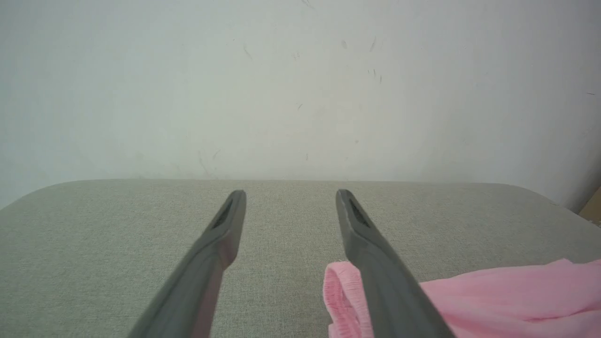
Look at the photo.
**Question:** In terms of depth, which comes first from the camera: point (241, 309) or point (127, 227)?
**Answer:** Looks like point (241, 309).

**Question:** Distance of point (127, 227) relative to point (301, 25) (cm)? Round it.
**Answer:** It's about 46 centimetres.

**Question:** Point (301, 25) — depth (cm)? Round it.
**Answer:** 45 centimetres, roughly.

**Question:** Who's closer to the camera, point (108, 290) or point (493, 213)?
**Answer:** Point (108, 290), I think.

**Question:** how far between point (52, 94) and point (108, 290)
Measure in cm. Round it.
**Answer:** Straight line: 51 centimetres.

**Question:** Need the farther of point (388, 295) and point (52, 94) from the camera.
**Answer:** Point (52, 94).

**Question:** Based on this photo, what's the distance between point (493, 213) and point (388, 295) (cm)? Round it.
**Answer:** That's roughly 46 centimetres.

